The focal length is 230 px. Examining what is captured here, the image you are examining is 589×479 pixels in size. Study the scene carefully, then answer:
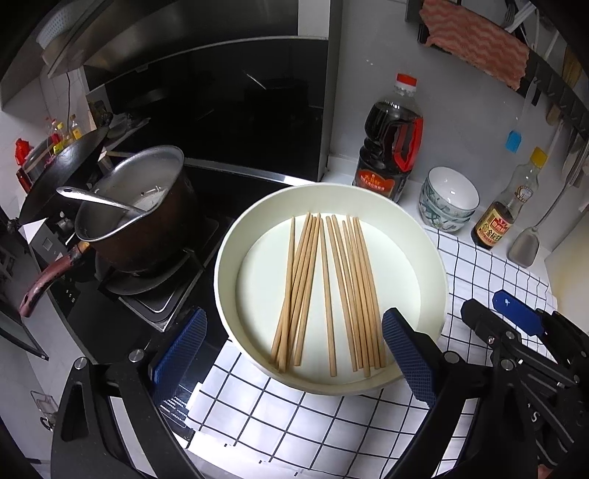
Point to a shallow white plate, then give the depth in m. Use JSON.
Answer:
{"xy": [228, 258], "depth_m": 0.280}

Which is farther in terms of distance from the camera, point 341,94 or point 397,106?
point 341,94

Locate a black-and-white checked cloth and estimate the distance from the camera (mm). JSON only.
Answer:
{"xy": [294, 412], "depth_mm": 219}

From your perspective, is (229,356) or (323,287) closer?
(229,356)

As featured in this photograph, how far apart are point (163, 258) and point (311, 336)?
217 mm

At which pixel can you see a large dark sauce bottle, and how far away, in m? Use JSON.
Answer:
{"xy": [390, 147], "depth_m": 0.318}

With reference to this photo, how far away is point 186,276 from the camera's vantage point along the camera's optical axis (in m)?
0.322

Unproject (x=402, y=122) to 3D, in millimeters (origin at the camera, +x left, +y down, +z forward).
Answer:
(-163, -187, 277)

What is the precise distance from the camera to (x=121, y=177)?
29.0 cm

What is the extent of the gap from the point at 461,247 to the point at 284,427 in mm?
419

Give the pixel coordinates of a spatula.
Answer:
[526,243]

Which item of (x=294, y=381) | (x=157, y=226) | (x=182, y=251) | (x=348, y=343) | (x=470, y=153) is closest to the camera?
(x=294, y=381)

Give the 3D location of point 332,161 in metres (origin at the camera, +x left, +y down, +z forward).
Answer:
(-0.086, -0.189, 0.475)

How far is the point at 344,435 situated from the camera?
198mm

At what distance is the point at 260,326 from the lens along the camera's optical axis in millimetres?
265

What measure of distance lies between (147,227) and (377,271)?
12.19 inches

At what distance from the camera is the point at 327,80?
0.284 metres

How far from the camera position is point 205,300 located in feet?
1.000

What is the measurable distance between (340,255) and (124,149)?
35.75 inches

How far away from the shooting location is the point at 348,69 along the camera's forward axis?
1.022 ft

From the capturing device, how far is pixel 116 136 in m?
0.706

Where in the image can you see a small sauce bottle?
(507,210)
